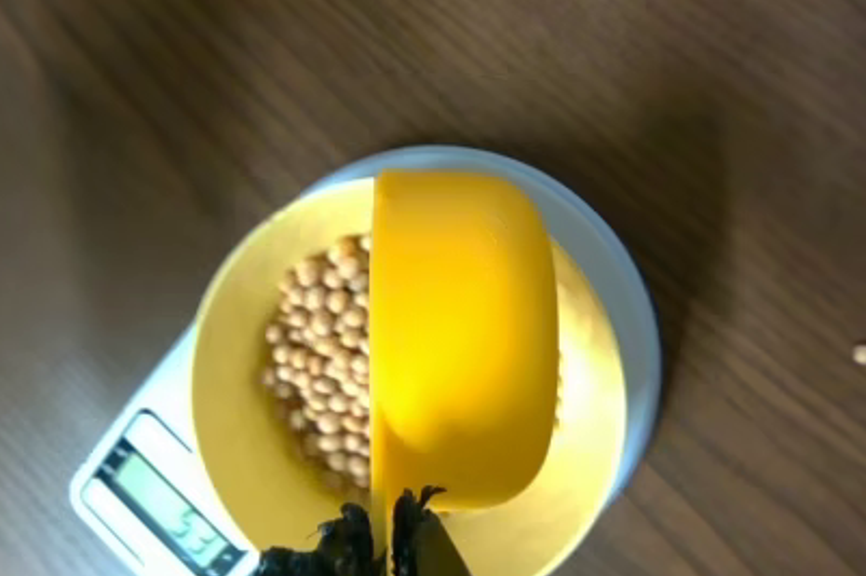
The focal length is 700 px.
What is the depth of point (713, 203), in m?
0.24
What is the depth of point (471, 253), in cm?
11.3
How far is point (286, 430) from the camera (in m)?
0.23
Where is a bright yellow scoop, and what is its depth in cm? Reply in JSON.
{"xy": [463, 272], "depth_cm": 11.2}
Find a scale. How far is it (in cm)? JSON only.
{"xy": [145, 503], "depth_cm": 27.8}
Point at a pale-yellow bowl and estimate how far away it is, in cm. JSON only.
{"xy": [515, 538], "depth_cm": 19.6}
